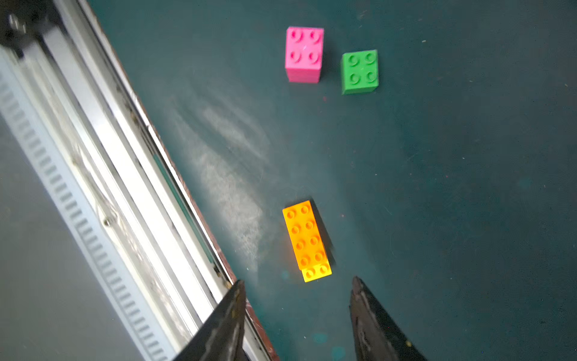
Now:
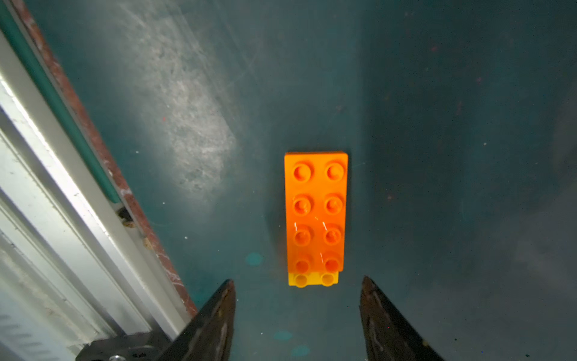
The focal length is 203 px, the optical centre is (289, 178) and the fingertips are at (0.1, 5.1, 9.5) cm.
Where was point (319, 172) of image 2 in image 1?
[298, 212]
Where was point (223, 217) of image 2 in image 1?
[263, 251]
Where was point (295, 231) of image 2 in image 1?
[295, 243]
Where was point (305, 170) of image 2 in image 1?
[292, 213]
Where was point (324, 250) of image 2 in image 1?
[312, 249]
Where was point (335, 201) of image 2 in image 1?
[309, 223]
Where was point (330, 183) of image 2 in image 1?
[304, 215]
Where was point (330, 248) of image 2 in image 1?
[314, 247]
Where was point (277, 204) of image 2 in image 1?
[286, 234]
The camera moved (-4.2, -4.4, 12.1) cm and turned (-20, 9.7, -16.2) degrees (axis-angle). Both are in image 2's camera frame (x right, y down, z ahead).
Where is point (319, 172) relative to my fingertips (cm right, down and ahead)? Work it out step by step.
Match in image 1: (298, 212)
Lens distortion: small
Without the rotation = (298, 212) rotated by (20, -9.7, 16.2) degrees = (264, 137)
Disparity in x = 264 − 319 = -55 px
Pixels from centre = 264 − 289 = -25 px
Depth = (focal length × move right − pixels from centre × move ahead) / disparity = (203 × (-4.2) − (-25) × 12.1) / (-55) = (-852.6 − (-302.5)) / (-55) = -550.1 / (-55) = 10.0 cm
Right of the camera = (x − centre x) × depth / focal length = (319 − 289) × 10.0 / 203 = 1.5 cm
Down from the camera = (y − centre y) × depth / focal length = (172 − 178) × 10.0 / 203 = -0.3 cm
Offset = (right, down, depth) − fingertips = (1.5, -0.3, 10.0) − (0.1, 5.1, 9.5) = (1.4, -5.4, 0.5) cm
Between the fingers? no
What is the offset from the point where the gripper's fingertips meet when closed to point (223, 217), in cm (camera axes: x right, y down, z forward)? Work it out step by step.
Match in image 1: (263, 251)
Lens distortion: small, but non-square pixels can throw off triangulation
Depth by eye ≈ 12.6 cm
Right of the camera = (x − centre x) × depth / focal length = (223 − 289) × 12.6 / 203 = -4.1 cm
Down from the camera = (y − centre y) × depth / focal length = (217 − 178) × 12.6 / 203 = 2.4 cm
Offset = (right, down, depth) − fingertips = (-4.1, 2.4, 12.6) − (0.1, 5.1, 9.5) = (-4.2, -2.7, 3.1) cm
Between the fingers? no
